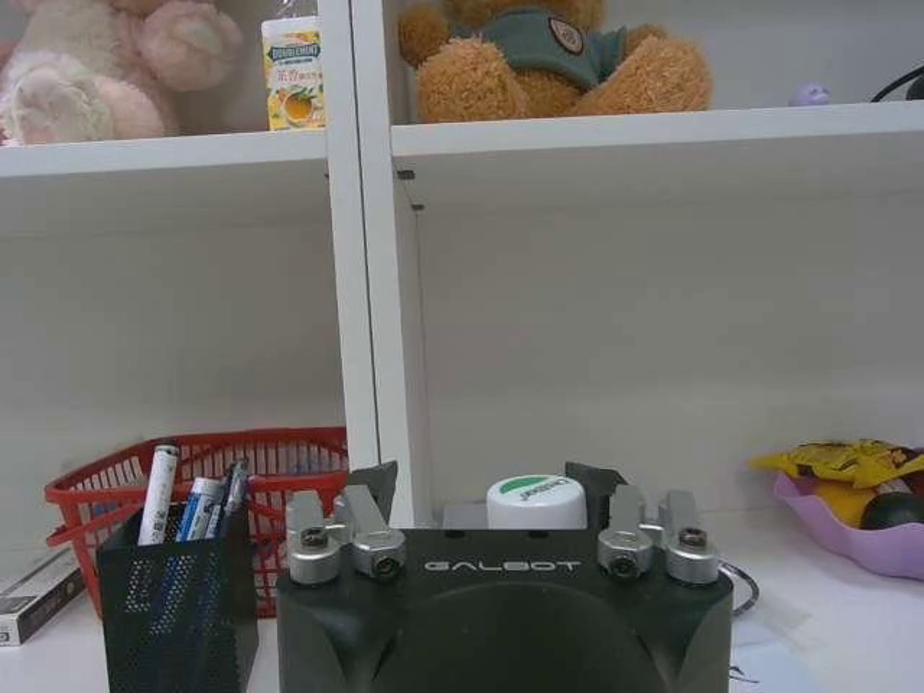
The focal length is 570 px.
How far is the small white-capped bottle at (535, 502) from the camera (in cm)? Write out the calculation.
Real size ~ 3.0 cm
Edges: (487, 502), (585, 502)
Size in the image = 585 - 487 = 98 px
Distance from the camera = focal length * real size / size in the image = 570 * 3.0 / 98 = 17.4 cm
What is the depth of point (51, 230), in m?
0.52
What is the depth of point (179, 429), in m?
0.58
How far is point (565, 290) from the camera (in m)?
0.57
